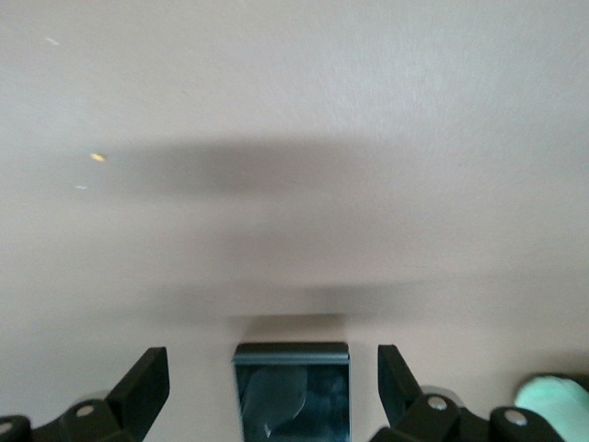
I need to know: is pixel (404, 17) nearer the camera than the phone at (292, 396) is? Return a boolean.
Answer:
true
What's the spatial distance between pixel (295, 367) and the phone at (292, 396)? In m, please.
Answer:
approx. 0.022 m
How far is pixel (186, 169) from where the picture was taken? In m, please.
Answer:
approx. 0.204 m
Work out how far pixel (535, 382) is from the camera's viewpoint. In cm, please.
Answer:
approx. 21.8 cm
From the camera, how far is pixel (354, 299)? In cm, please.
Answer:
approx. 21.9 cm
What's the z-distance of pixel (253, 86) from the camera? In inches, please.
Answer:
approx. 7.5 in
